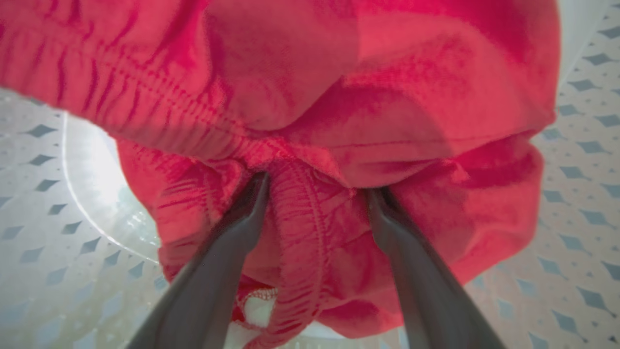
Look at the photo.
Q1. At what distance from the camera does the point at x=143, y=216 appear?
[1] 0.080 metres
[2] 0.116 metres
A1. [2]

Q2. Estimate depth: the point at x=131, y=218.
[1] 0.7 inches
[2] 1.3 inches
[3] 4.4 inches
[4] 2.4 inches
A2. [3]

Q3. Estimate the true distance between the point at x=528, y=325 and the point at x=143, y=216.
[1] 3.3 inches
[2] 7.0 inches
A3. [2]

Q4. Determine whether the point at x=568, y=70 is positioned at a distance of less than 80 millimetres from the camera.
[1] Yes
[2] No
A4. [2]

